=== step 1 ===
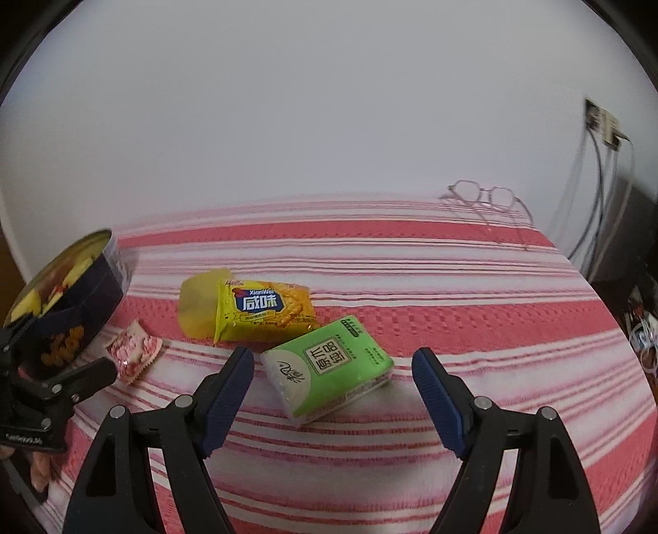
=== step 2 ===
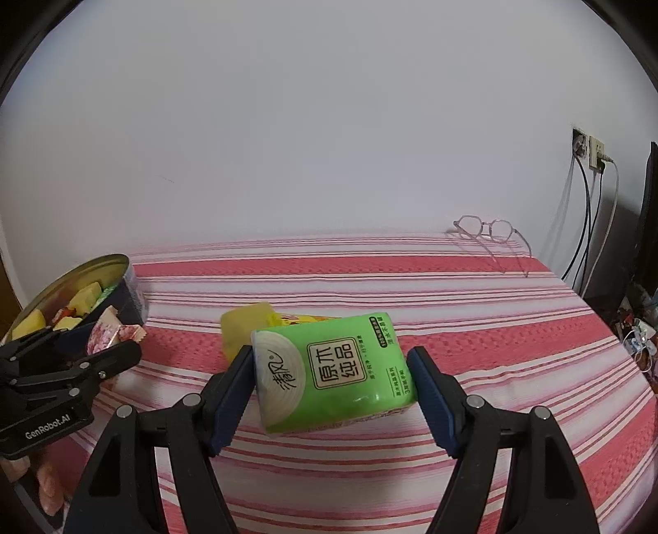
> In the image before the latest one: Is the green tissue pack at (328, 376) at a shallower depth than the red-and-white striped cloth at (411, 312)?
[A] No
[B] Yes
B
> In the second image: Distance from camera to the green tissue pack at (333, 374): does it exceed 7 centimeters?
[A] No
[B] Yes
B
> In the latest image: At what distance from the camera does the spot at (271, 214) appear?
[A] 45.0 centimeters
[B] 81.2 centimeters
A
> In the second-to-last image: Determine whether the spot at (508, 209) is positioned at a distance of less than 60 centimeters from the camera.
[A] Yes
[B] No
A
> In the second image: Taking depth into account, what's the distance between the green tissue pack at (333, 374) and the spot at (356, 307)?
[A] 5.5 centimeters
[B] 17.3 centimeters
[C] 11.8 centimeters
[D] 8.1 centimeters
B
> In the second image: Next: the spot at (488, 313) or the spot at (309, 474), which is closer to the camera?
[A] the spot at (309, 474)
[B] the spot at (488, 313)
A
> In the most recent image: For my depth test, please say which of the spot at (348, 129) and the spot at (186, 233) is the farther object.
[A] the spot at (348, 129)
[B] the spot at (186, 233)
B
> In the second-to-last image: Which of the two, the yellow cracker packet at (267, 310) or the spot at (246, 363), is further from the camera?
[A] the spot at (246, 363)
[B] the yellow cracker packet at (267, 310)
B
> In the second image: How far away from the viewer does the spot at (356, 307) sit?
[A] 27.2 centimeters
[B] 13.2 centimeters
A
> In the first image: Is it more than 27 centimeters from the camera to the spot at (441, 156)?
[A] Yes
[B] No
A
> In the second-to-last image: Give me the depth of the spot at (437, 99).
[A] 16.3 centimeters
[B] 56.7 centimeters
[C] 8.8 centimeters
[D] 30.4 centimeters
D
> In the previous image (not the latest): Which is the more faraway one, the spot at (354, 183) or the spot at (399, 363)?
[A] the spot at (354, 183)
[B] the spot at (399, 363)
A
